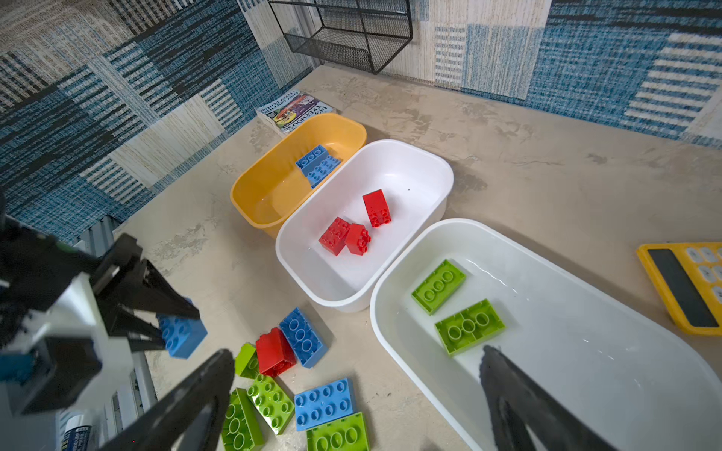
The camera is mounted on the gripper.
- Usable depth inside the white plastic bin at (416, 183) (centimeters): 6.4
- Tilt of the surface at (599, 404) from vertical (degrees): 88
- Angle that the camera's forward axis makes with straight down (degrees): 38
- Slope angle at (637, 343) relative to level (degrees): 84
